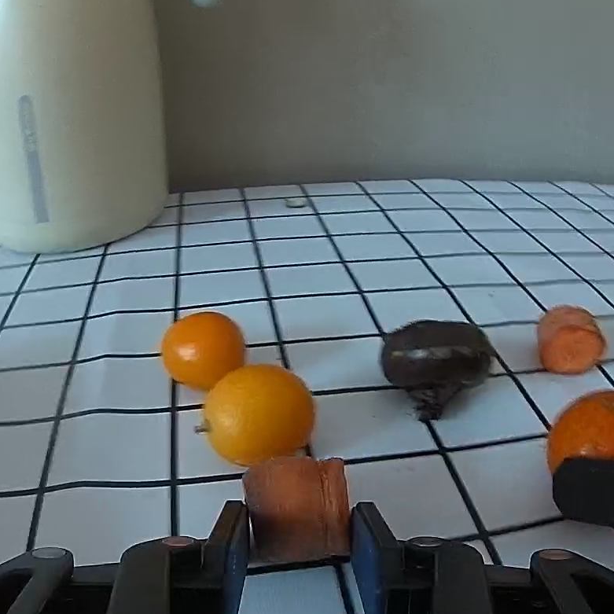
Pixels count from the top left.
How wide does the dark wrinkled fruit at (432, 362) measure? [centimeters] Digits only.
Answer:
3.6
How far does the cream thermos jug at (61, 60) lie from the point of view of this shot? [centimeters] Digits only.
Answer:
28.4
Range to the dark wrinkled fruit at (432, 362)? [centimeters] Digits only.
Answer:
20.9
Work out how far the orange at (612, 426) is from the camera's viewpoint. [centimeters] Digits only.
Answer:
16.5
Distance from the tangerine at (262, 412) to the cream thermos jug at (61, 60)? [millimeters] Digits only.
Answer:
250
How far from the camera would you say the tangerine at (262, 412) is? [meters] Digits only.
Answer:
0.184
